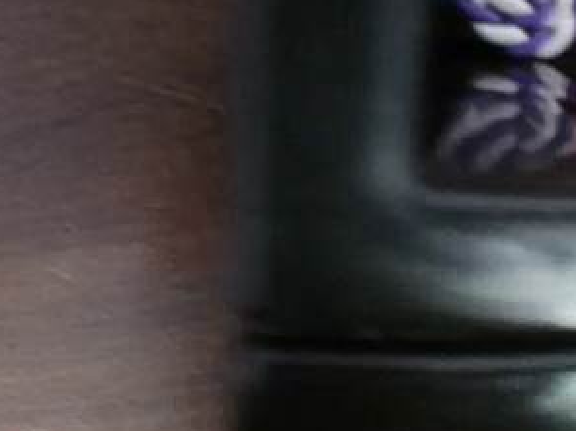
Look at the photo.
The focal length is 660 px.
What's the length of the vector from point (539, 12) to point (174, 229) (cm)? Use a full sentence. In the real scene, point (539, 12) and point (174, 229) are separated by 7.5 cm, point to point.
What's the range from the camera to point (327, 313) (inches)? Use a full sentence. Measured from the camera, point (327, 313) is 1.5 in away.
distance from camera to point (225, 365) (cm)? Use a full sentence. Point (225, 365) sits 13.3 cm from the camera.
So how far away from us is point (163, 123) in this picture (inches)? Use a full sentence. Point (163, 123) is at a depth of 4.5 in.
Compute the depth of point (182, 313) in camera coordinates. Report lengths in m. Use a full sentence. Relative to the camera, point (182, 313) sits at a depth of 0.129 m.
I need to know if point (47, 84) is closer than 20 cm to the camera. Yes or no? yes
